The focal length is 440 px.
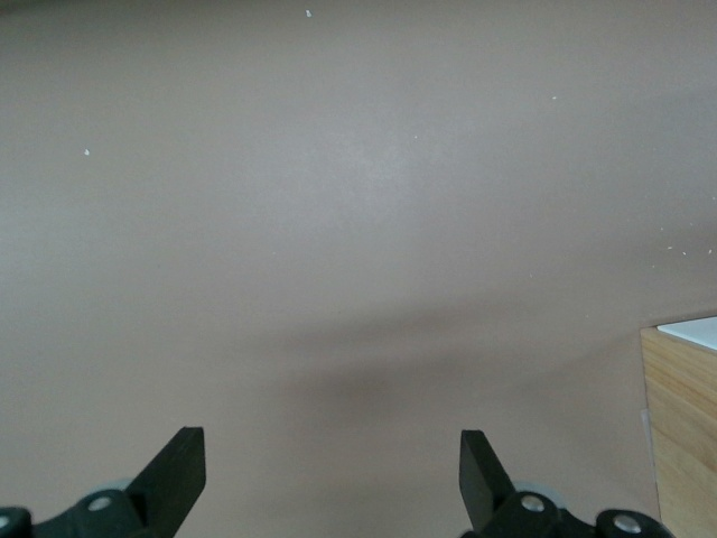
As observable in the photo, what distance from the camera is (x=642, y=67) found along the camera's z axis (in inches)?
19.29

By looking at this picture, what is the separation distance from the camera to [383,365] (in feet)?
1.775

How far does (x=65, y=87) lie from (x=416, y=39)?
1.384ft

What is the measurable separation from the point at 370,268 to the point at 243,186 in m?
0.182

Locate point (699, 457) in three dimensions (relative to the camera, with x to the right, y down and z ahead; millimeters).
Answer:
(363, 198, 464)

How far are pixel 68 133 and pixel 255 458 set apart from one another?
46.7 centimetres

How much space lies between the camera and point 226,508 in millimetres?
570

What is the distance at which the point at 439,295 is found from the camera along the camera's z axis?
529mm

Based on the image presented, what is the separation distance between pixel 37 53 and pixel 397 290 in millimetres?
515

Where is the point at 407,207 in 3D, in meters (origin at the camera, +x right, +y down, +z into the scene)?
(0.054, -0.079, 0.518)

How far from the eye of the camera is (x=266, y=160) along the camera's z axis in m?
0.518

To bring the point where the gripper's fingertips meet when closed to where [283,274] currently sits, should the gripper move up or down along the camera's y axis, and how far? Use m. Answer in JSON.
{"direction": "up", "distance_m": 0.062}

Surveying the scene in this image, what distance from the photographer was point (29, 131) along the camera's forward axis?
0.525 meters

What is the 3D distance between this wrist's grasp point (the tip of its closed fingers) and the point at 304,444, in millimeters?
428

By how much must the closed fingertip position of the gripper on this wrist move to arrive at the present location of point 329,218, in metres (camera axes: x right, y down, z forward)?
(-0.028, -0.129, 0.359)

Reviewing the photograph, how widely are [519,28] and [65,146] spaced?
556mm

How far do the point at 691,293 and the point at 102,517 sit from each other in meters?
0.620

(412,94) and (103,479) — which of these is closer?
(412,94)

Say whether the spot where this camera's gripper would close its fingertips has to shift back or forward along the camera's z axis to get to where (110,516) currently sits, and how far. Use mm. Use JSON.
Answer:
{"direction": "back", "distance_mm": 65}

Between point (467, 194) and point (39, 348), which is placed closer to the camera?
point (467, 194)

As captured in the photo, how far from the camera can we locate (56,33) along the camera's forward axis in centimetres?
51.1

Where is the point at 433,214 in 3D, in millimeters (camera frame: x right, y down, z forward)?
(85, -71, 518)

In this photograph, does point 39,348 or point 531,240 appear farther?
point 39,348

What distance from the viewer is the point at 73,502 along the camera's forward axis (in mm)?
578

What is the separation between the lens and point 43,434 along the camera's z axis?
0.569 metres
